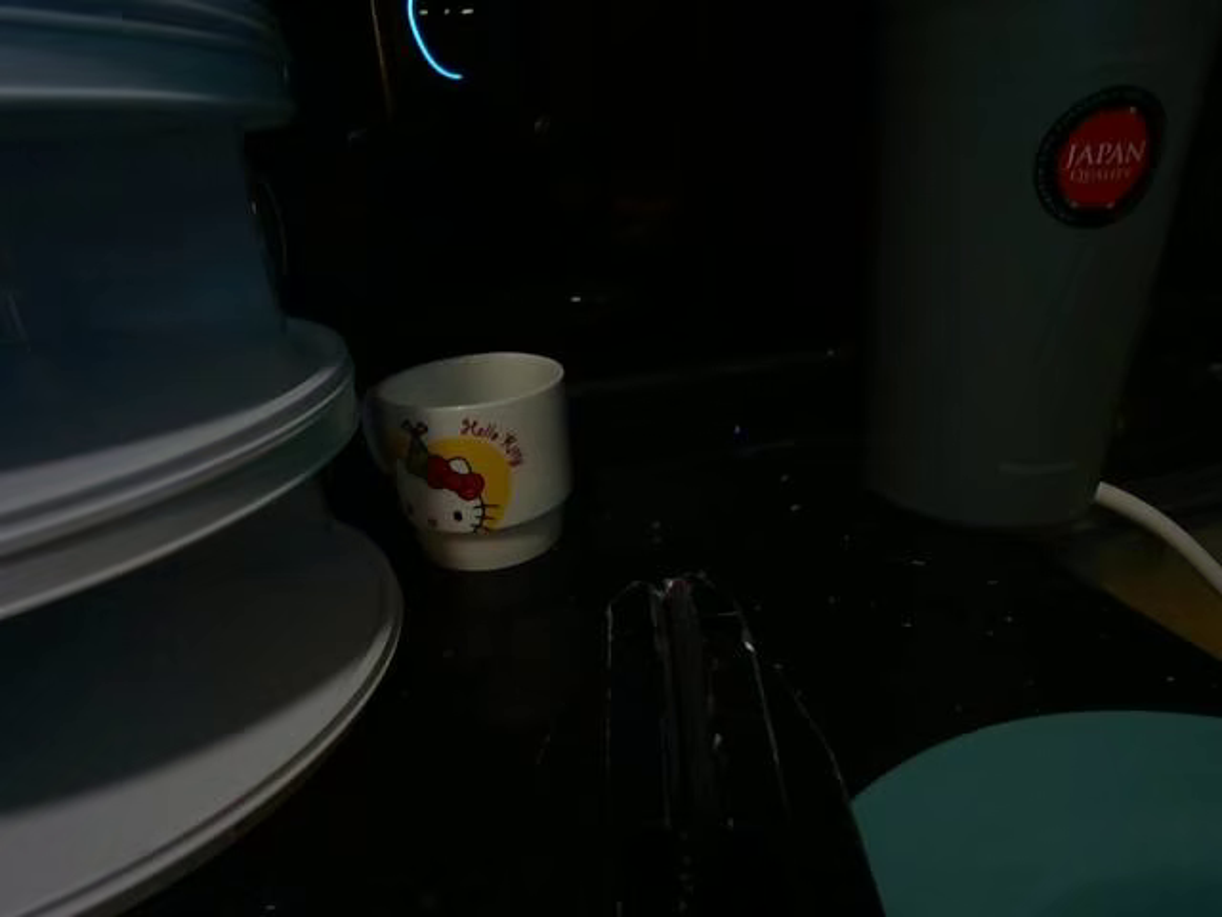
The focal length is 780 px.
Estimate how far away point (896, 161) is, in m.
0.32
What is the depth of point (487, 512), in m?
0.33
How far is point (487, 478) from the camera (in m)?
0.33
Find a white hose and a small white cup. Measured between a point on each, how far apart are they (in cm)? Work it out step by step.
White hose: at (1114, 497), depth ≈ 39.2 cm
Small white cup: at (468, 430), depth ≈ 31.5 cm
Difference in the image plane ≈ 31.4 cm
Depth difference = 39.2 − 31.5 = 7.7 cm
Straight-line distance = √(difference in the image plane² + depth difference²) = √(31.4² + 7.7²) = 32.3 cm
